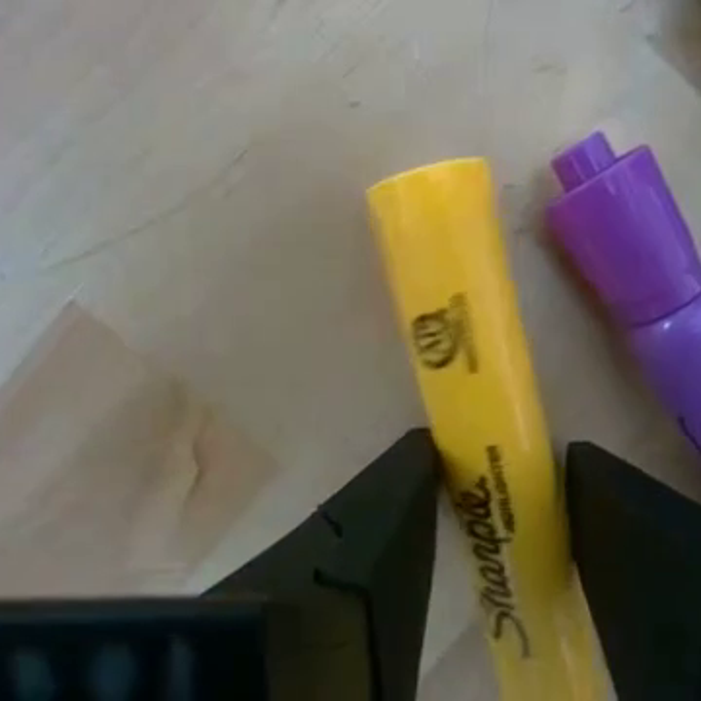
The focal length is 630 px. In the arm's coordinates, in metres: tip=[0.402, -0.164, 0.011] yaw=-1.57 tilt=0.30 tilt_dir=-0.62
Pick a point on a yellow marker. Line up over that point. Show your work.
Yellow marker: at (466, 407)
Going straight down, the gripper lands at: (499, 466)
Gap right in the picture ≈ -0.010 m
Gap up in the picture ≈ 0.014 m
Picture right, in the arm's axes = (cos(yaw), sin(yaw)) = (cos(-1.57), sin(-1.57)) = (0.001, -1.000)
Picture up, in the arm's axes = (-sin(yaw), cos(yaw)) = (1.000, 0.001)
Move = gap right × picture right + gap up × picture up = -0.010 × (0.001, -1.000) + 0.014 × (1.000, 0.001) = (0.014, 0.010) m
Target = tip + move = (0.402, -0.164) + (0.014, 0.010) = (0.416, -0.154) m
Distance to move = √(0.014² + 0.010²) = 0.017 m
Lined up to begin with (within 0.02 m)? 0.017 < 0.02, so yes
